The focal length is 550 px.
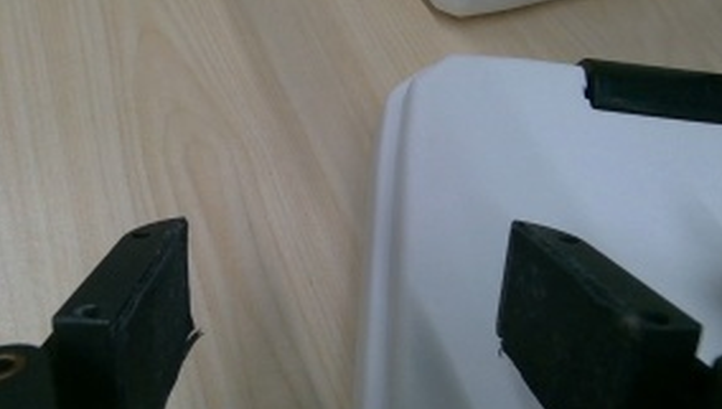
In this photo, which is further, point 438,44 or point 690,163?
point 438,44

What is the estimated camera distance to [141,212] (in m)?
0.16

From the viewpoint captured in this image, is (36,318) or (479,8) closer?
(36,318)

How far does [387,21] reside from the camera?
210 millimetres

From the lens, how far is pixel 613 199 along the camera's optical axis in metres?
0.15

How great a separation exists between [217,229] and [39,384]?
4.14 inches

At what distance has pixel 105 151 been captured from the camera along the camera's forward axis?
0.548ft

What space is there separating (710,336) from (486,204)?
0.195 ft

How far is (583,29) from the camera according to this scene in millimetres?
223

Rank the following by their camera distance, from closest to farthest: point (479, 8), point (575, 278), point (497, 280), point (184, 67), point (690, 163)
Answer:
point (575, 278)
point (497, 280)
point (690, 163)
point (184, 67)
point (479, 8)

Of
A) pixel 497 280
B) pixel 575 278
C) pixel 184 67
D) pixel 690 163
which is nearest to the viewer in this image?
pixel 575 278

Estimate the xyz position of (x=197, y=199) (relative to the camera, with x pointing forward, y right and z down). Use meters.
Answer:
(0.165, -0.050, -0.002)

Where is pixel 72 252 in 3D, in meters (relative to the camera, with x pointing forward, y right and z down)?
(0.151, -0.083, 0.014)

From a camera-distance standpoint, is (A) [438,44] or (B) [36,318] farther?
(A) [438,44]

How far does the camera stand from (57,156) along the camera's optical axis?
16.3 centimetres

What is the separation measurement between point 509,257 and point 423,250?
0.127 ft

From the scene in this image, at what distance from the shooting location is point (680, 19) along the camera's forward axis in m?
0.23

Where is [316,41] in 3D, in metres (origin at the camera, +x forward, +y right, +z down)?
(0.200, -0.017, -0.059)

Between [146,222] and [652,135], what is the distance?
14.7cm

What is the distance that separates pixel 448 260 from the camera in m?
0.14

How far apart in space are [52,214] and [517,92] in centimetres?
14.1

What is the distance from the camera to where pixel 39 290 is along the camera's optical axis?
0.473 ft
